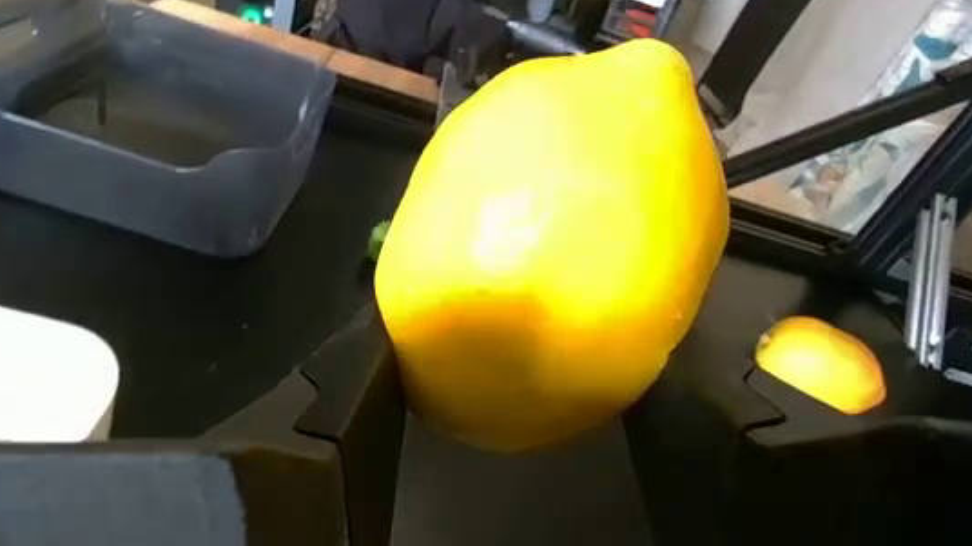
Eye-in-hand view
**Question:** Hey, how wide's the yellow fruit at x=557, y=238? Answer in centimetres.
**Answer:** about 5.2cm

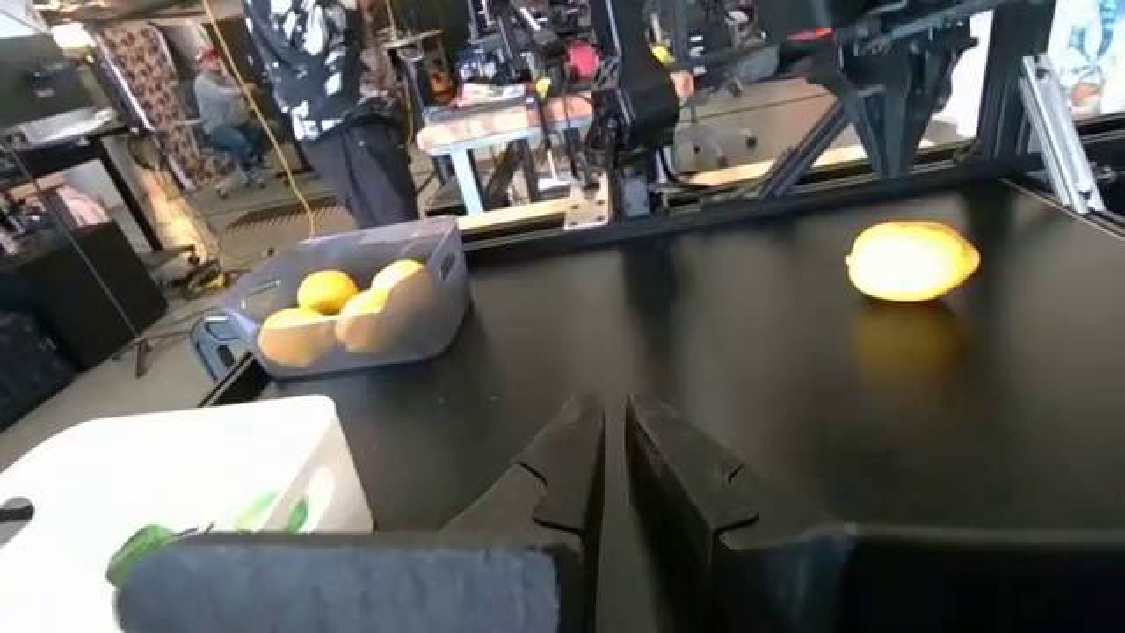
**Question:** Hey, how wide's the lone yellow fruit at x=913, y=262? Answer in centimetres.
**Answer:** about 5.7cm

